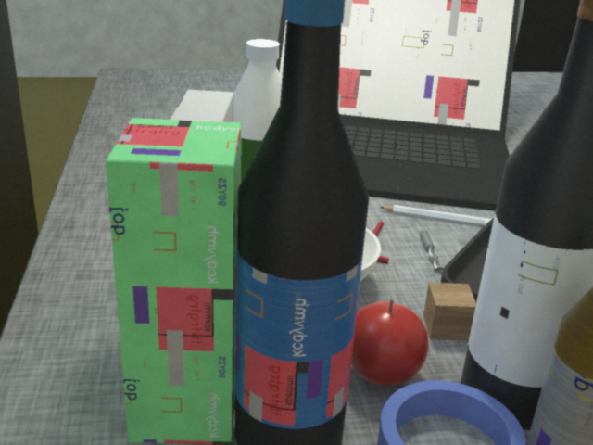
From the camera's point of view, which is nearer: pixel 481,209 or the cube @ 449,311? Tell me briefly.
Measured from the camera, the closer of pixel 481,209 and the cube @ 449,311 is the cube @ 449,311.
Pixel 410,127 is how far from the box @ 176,276 in centimeters? Tell me briefly.
A string stretched from the box @ 176,276 to pixel 410,127 would measure 69.1 cm.
How far apart are pixel 427,63 and the cube @ 449,311 in real space, point to point in centimeters? Tell me briefly.
The vector from pixel 427,63 to the cube @ 449,311 has a length of 55.8 cm.
Tell me if the box @ 176,276 is beyond 50 cm from the camera.
nope
How far is it from pixel 64,295 over to pixel 108,34 in centimeters? Tell me briefly.
From pixel 64,295 to pixel 108,34 it is 313.2 cm.
